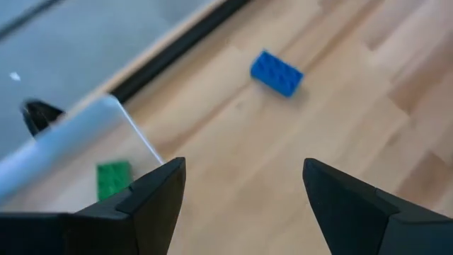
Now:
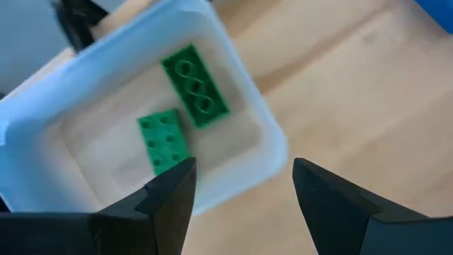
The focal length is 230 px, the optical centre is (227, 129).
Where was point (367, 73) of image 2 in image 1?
[242, 128]
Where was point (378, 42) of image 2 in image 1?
[246, 108]
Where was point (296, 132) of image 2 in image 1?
[201, 176]
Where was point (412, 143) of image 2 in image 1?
[284, 170]
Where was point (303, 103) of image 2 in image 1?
[203, 154]
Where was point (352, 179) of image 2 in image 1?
[248, 205]
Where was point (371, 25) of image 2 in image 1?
[239, 98]
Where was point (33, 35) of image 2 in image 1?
[9, 139]
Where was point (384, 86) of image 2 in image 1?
[256, 134]
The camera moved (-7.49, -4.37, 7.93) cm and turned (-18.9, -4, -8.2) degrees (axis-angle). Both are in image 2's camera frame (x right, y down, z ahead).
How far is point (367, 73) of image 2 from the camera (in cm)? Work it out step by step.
In image 1: (242, 128)
Lens distortion: small
Without the rotation = (242, 128) rotated by (18.9, 4, 8.2) degrees = (265, 53)
Shift in x = 265 - 367 = -102 px
Pixels from centre = 265 - 227 = 38 px
Depth = (focal length * move right - pixels from centre * move ahead) / shift = (230 * (-7.49) - 38 * 7.93) / (-102) = (-1722.7 - 301.34) / (-102) = -2024.04 / (-102) = 19.8 cm
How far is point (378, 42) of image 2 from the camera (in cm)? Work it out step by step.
In image 1: (246, 108)
Lens distortion: small
Without the rotation = (246, 108) rotated by (18.9, 4, 8.2) degrees = (274, 30)
Shift in x = 274 - 378 = -104 px
Pixels from centre = 274 - 227 = 47 px
Depth = (focal length * move right - pixels from centre * move ahead) / shift = (230 * (-7.49) - 47 * 7.93) / (-104) = (-1722.7 - 372.71) / (-104) = -2095.41 / (-104) = 20.1 cm
